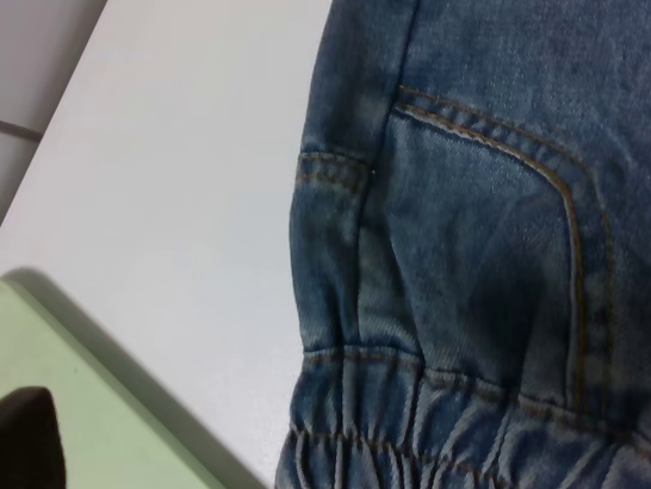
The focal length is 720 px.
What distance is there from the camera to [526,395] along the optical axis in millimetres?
173

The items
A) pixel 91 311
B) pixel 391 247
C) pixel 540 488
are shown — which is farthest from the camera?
pixel 91 311

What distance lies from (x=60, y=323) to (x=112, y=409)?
4.7cm

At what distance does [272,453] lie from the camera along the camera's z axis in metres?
0.227

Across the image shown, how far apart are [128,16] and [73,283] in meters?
0.107

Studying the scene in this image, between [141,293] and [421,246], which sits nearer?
[421,246]

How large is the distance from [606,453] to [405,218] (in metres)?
0.081

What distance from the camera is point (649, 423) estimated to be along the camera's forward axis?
0.525 ft

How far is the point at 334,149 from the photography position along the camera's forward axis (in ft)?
0.743

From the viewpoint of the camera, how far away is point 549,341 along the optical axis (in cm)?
17.7

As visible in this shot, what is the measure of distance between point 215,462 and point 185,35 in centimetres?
15.5

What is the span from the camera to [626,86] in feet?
0.621

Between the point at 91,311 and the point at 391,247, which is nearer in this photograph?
the point at 391,247

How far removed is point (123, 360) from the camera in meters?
0.262

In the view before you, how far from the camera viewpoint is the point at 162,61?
27.7 centimetres

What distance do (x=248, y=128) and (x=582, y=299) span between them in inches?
5.18

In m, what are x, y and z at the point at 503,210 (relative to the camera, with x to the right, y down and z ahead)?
(0.047, -0.009, 0.191)

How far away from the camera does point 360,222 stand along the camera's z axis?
8.55 inches

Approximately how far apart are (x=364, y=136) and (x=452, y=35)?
3.9 centimetres

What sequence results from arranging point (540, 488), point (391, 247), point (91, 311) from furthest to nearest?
1. point (91, 311)
2. point (391, 247)
3. point (540, 488)

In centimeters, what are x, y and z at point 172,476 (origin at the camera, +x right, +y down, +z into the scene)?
(-5.2, 7.8, 24.4)

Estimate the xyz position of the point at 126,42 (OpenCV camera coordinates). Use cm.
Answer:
(-7.8, -7.9, 28.7)

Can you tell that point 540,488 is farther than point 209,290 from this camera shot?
No
